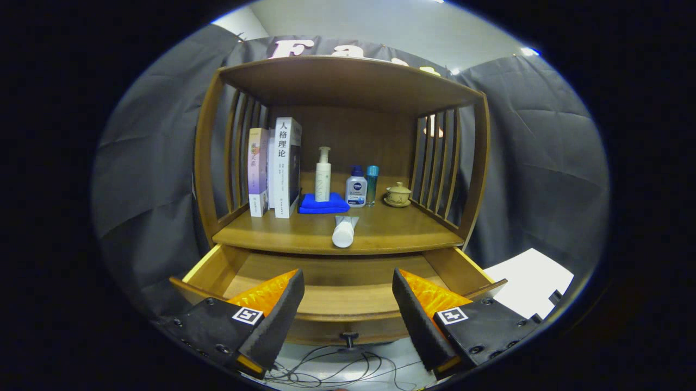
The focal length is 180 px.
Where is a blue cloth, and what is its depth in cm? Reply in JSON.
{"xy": [334, 205], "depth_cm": 47.7}
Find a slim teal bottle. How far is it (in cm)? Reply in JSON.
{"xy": [373, 170], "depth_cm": 52.5}
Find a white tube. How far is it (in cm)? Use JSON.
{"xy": [344, 232], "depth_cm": 29.0}
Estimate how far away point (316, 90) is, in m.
0.377
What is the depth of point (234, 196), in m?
0.384
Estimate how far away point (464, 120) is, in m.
1.006
